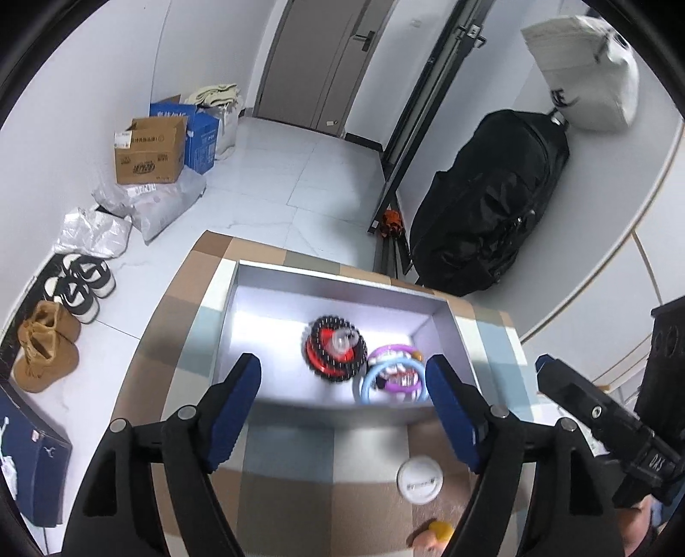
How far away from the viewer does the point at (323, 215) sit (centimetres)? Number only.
114.3
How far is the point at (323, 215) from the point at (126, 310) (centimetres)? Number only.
88.0
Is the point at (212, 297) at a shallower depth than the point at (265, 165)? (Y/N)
Y
